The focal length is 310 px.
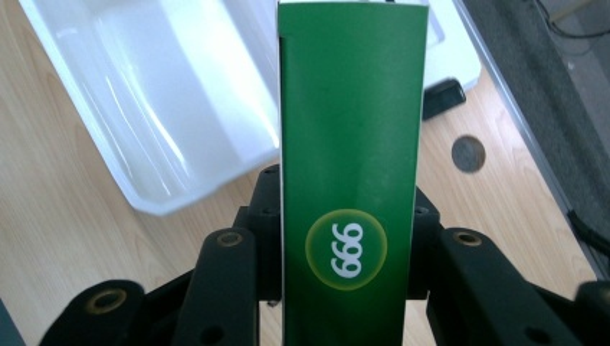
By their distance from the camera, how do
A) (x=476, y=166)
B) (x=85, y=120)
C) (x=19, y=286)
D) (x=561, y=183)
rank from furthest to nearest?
(x=561, y=183)
(x=476, y=166)
(x=19, y=286)
(x=85, y=120)

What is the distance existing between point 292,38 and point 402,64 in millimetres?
23

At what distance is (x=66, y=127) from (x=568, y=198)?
58.85 inches

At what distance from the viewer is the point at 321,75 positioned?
0.064 m

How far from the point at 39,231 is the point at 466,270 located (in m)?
0.374

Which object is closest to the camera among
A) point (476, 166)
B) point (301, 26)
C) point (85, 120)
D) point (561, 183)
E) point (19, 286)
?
point (301, 26)

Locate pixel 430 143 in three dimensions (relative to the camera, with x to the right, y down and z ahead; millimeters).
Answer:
(156, -36, 386)

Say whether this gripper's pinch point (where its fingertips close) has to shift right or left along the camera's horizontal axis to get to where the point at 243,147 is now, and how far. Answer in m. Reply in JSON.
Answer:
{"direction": "left", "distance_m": 0.074}

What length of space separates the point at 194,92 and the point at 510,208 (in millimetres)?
409

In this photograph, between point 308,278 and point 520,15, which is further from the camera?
point 520,15

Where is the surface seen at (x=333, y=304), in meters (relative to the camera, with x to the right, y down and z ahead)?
(0.007, 0.031, 0.073)

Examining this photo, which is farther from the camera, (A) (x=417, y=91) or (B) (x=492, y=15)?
(B) (x=492, y=15)

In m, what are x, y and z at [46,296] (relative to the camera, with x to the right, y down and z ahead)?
(-0.245, 0.117, 0.295)

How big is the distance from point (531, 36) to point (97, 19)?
1425 millimetres

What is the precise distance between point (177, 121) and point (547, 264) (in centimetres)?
48.6

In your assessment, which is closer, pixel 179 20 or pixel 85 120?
pixel 85 120

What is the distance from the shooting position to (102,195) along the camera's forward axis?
312 millimetres

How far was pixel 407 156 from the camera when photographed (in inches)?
2.63

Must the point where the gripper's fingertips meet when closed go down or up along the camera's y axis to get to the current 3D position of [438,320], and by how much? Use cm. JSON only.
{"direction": "down", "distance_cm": 2.8}

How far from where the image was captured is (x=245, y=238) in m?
0.074

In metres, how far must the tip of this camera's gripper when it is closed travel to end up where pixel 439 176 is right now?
0.314

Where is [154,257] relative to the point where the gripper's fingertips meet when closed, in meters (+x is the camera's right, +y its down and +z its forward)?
(-0.161, 0.079, 0.204)

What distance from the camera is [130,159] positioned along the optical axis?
0.317 metres

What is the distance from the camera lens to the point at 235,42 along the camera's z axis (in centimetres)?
34.8

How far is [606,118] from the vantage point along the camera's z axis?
120.4 cm

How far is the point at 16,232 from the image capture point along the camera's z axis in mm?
295

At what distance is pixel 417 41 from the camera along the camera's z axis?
0.205 ft
